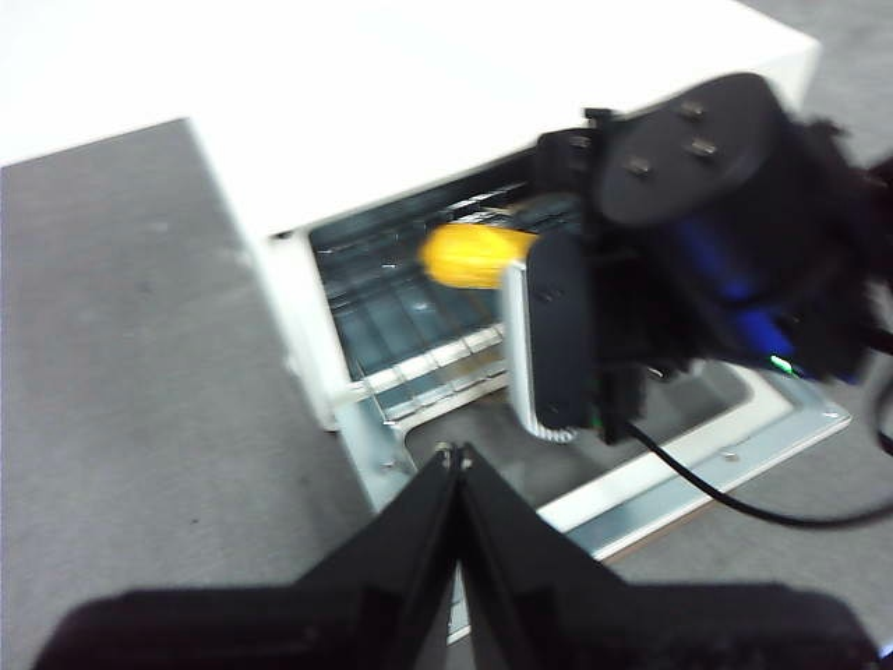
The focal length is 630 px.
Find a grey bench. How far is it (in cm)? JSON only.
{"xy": [126, 320], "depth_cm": 53.6}
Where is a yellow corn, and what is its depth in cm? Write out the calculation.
Pixel: (476, 256)
Edge pixels: (476, 287), (478, 223)
Span in pixels = √((478 − 476)² + (287 − 223)²) = 64 px
Physical span ≈ 4.1 cm
Depth = focal length × physical span / span in pixels = 630 × 4.1 / 64 = 40.4 cm
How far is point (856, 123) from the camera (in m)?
0.677
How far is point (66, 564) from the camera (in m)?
0.402
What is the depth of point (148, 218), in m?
0.622
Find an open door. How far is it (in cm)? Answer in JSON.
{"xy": [699, 468], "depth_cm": 38.2}
